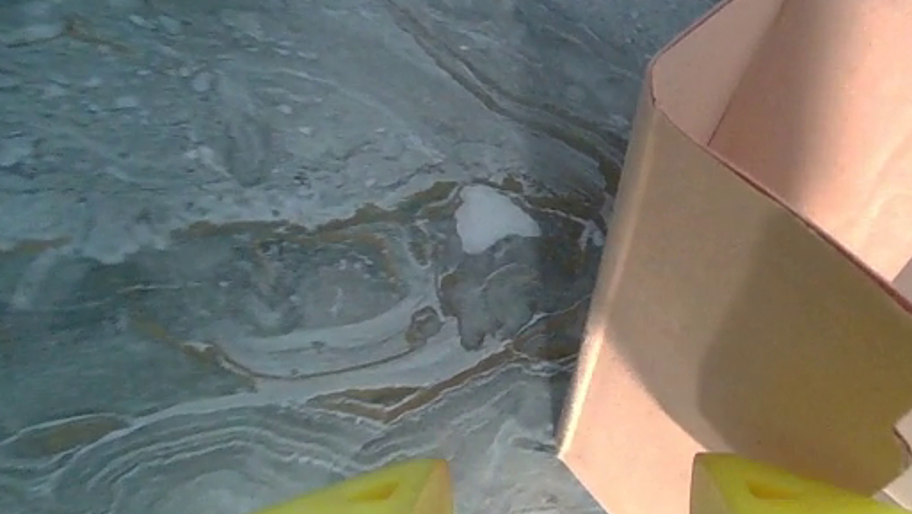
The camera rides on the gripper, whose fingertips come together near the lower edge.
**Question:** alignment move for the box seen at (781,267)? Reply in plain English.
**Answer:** Pointing the fingers straight at the box seen at (781,267) calls for a shift of 0.9 inches right and 1.4 inches up.

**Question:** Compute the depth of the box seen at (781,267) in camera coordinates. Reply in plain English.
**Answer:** Seen from the camera, the box seen at (781,267) lies at a depth of 3.0 inches.

